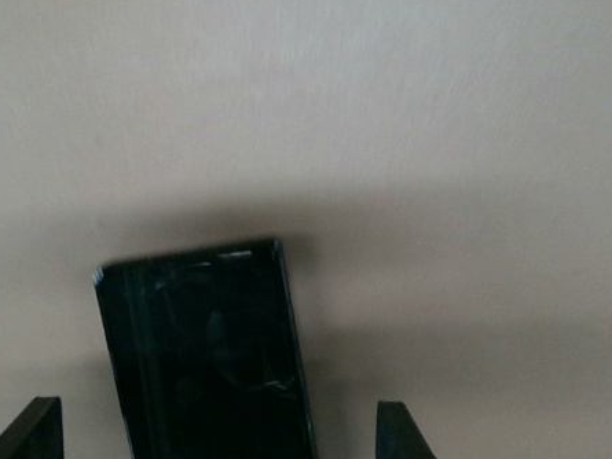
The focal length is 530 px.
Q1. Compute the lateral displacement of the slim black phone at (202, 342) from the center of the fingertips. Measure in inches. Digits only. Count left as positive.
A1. 0.3

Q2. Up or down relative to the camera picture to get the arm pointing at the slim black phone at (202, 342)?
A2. up

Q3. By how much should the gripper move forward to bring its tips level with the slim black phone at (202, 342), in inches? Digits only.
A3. 1.2

